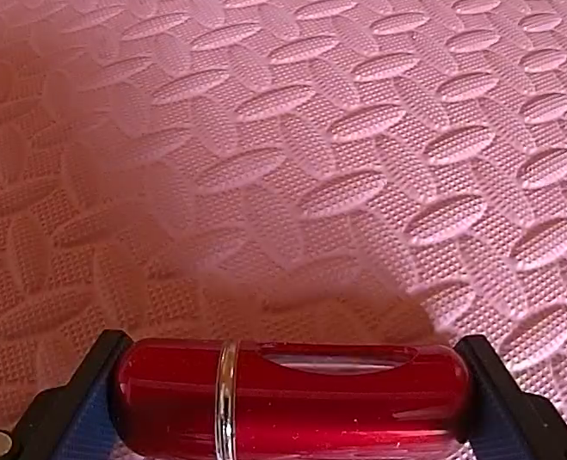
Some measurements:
1. What's the depth to the spot at pixel column 311, row 153, in inches? Digits only.
6.3
2. What's the depth to the spot at pixel column 379, row 123, in inches? Digits only.
6.6
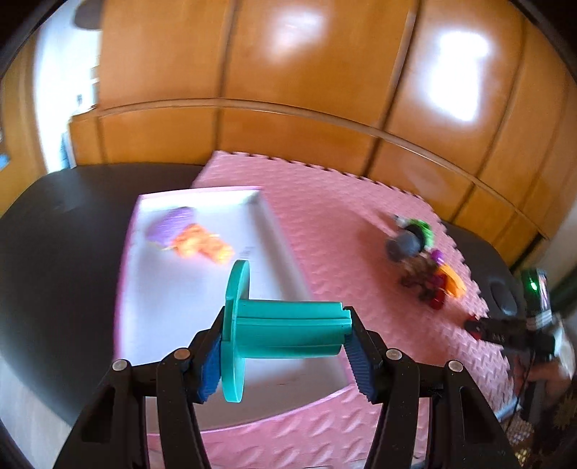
3. What's the depth to the spot at pixel column 344, row 107, in inches? Digits only.
15.8
4. What's the depth to the spot at pixel column 258, row 251, in inches? Digits only.
10.8
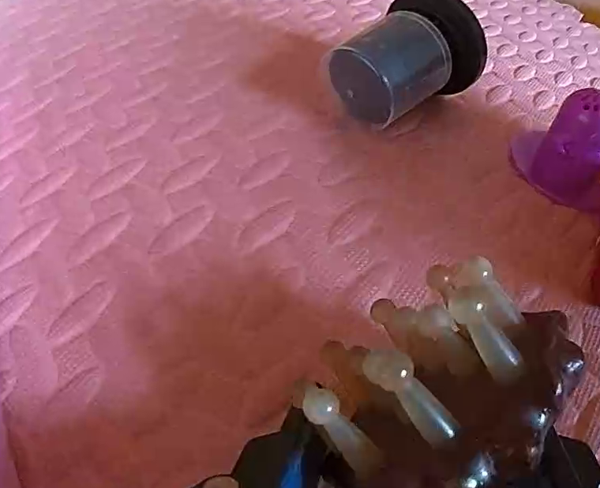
5. What's the depth to the spot at pixel column 71, row 151, in inches? Digits only.
7.7
6. What's the depth to the spot at pixel column 430, row 325, in inches? Digits only.
3.9
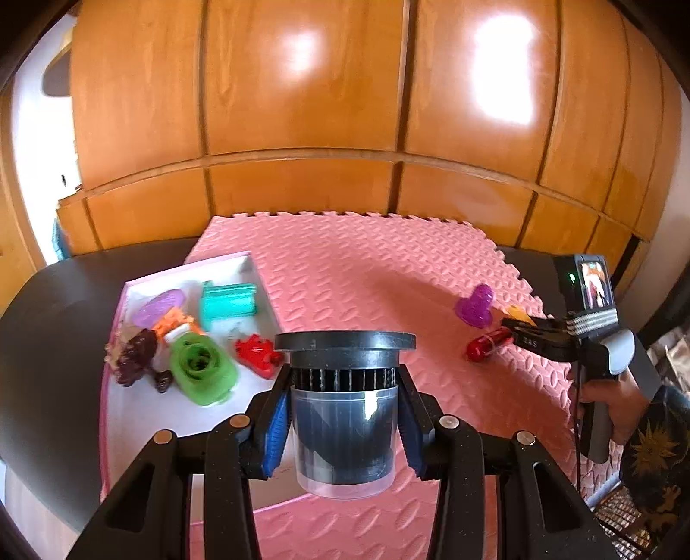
7. What's the depth to the spot at pixel column 450, row 378, in inches? Digits only.
9.7
8. What's the depth to the spot at pixel column 472, row 441, in inches? Digits only.
2.6
